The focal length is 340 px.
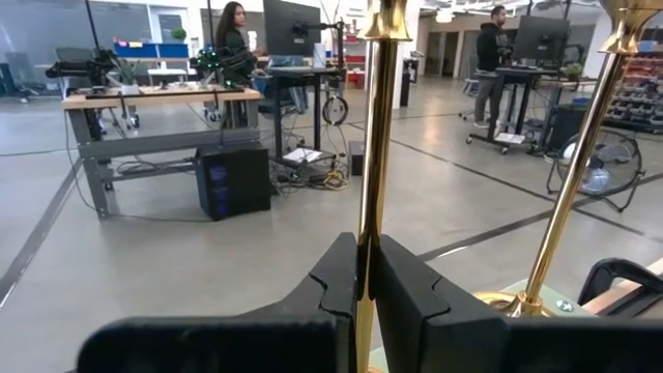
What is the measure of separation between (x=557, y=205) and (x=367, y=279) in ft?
0.34

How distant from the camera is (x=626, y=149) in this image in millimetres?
2776

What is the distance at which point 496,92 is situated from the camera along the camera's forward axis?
149.77 inches

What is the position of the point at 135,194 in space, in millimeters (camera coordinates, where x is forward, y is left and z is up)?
(2701, 1615, -37)

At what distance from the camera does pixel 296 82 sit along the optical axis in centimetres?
311.6

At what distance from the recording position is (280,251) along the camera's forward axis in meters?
2.01

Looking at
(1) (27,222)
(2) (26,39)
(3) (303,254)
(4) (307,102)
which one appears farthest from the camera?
(2) (26,39)

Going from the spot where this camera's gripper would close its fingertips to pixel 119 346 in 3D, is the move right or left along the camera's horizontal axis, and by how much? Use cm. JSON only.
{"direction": "left", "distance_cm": 3.4}

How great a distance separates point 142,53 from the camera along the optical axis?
14.042ft

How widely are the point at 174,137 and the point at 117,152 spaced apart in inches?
15.22

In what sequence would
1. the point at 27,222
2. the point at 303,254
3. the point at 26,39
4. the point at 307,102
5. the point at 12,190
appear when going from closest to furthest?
the point at 303,254
the point at 27,222
the point at 12,190
the point at 307,102
the point at 26,39

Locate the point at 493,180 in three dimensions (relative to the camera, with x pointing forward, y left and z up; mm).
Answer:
(3119, -1484, 83)

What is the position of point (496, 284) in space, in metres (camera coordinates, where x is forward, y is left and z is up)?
(1.772, -0.861, -0.503)

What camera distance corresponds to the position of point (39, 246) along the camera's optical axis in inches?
79.75

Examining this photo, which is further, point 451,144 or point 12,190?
point 451,144

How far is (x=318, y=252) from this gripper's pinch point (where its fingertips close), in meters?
1.95

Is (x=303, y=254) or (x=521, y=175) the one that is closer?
(x=303, y=254)

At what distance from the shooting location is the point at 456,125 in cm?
498.2

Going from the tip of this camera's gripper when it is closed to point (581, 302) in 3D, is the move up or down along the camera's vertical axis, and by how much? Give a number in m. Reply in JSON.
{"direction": "down", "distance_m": 0.145}

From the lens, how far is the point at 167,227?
2.25 meters

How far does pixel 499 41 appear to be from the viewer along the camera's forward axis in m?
4.09

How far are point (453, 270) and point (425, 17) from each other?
4.96 meters

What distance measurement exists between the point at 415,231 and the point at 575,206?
4.647ft

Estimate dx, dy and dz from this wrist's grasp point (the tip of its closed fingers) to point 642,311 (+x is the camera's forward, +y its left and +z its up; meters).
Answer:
(0.304, -0.373, -0.132)

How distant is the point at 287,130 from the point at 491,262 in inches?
96.17

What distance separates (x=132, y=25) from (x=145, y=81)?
9.036 ft

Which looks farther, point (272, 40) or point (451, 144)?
point (451, 144)
